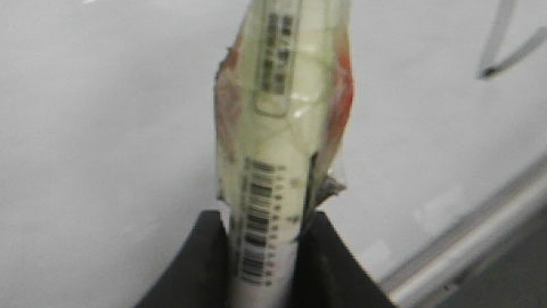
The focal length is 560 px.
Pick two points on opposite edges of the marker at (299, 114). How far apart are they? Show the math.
True size ≈ 2.7 cm
Opposite edges: (216, 111), (348, 116)
Apparent size = sqrt((348 - 216)^2 + (116 - 111)^2) = 132 px
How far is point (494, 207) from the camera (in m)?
0.246
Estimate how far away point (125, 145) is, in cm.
18.1
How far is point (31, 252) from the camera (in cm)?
17.6
